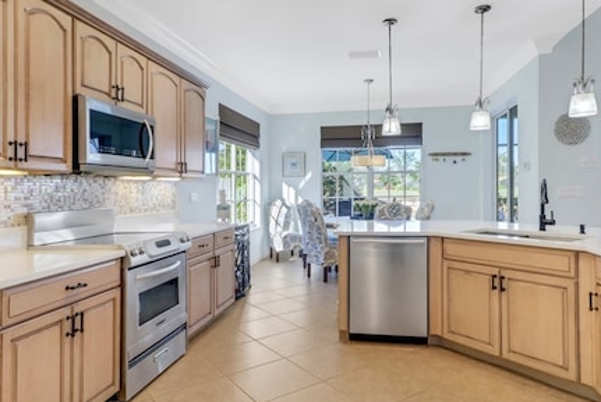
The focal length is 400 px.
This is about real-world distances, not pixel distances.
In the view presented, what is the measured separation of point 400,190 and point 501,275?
4488 mm

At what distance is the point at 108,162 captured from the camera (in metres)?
2.57

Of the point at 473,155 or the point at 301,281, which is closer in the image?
the point at 301,281

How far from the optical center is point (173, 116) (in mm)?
3500

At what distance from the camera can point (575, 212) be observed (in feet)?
13.1

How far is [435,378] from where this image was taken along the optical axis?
2.47 metres

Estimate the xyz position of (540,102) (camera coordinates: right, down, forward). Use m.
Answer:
(2.55, -1.04, 4.05)

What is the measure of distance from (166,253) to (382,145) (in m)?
5.02

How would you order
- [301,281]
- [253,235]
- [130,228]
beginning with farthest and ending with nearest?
[253,235] → [301,281] → [130,228]

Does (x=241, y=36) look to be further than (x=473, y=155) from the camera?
No

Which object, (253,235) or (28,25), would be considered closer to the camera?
(28,25)

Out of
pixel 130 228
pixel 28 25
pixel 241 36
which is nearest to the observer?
pixel 28 25

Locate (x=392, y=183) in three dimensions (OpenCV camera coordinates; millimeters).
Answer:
(1659, -305, 6968)

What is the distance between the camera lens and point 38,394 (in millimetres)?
1737

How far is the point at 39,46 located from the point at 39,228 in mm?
1019

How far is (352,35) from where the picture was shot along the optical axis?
3.90 meters

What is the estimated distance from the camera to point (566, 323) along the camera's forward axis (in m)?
2.20

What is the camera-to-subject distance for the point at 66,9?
236 cm

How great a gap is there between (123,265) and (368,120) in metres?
5.36

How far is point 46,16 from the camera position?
223 cm

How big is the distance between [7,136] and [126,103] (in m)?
0.98

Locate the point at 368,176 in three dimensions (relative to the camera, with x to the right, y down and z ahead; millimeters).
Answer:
(1248, -433, 7060)

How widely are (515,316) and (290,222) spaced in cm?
483
